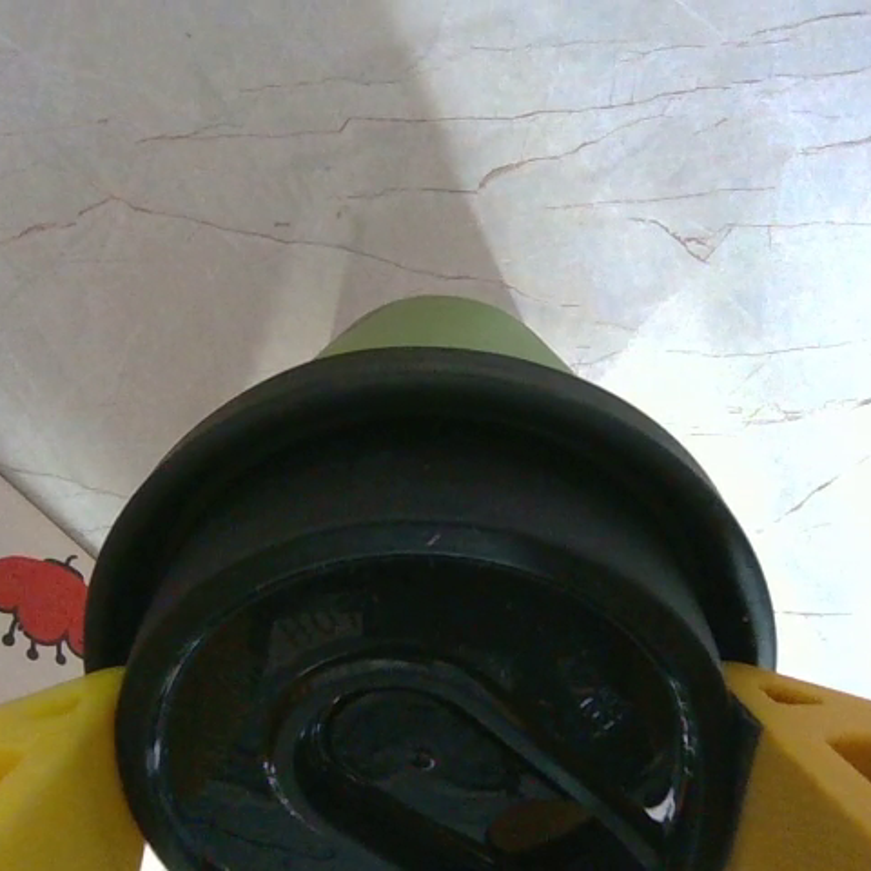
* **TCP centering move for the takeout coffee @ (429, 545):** 0.0 cm right; 3.3 cm up
